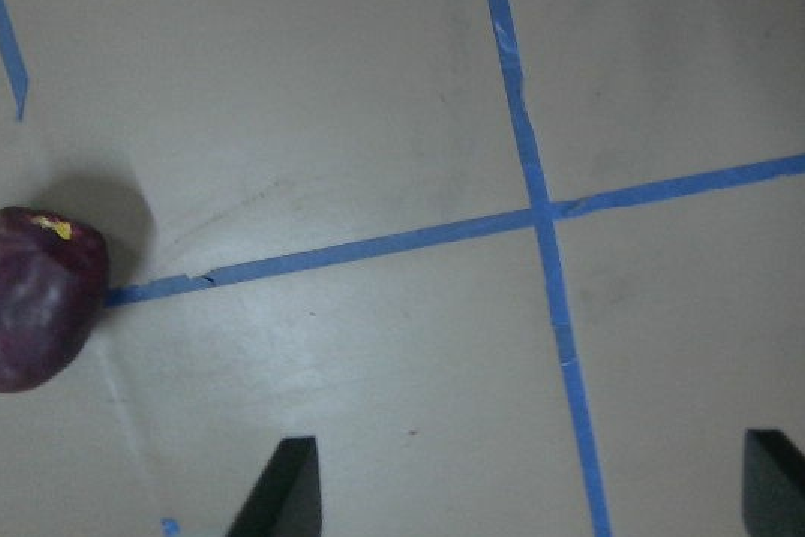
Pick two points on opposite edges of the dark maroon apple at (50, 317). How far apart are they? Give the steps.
Actual span ≈ 7.9 cm
Opposite edges: (50, 213), (50, 378)
Span in pixels = 378 − 213 = 165 px
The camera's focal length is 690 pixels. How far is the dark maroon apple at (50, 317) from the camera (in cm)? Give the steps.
Distance from the camera = focal length × actual span / span in pixels = 690 × 7.9 / 165 = 33.0 cm
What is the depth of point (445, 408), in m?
0.382
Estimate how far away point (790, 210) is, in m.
0.355
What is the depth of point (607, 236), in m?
0.359
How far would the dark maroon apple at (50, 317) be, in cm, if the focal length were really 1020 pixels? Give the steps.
Distance from the camera = focal length × actual span / span in pixels = 1020 × 7.9 / 165 = 48.8 cm
